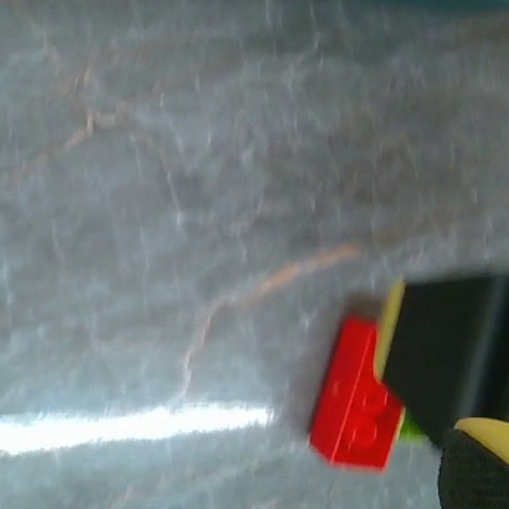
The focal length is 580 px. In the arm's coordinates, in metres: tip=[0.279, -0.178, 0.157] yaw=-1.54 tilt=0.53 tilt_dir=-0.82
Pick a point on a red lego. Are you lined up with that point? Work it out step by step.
Red lego: at (359, 394)
Where the gripper would land: (66, 281)
Error right in the image ≈ 0.122 m
Error up in the image ≈ -0.059 m
Image right, in the arm's axes = (cos(yaw), sin(yaw)) = (cos(-1.54), sin(-1.54)) = (0.031, -1.000)
Image up, in the arm's axes = (-sin(yaw), cos(yaw)) = (1.000, 0.031)
Move = error right * image right + error up * image up = 0.122 * (0.031, -1.000) + (-0.059) * (1.000, 0.031) = (-0.055, -0.124) m
Goal = tip + move = (0.279, -0.178) + (-0.055, -0.124) = (0.224, -0.302) m
Length of the move = sqrt((-0.055)^2 + (-0.124)^2) = 0.136 m
Lined up (within 0.02 m)? 0.136 >= 0.02, so no
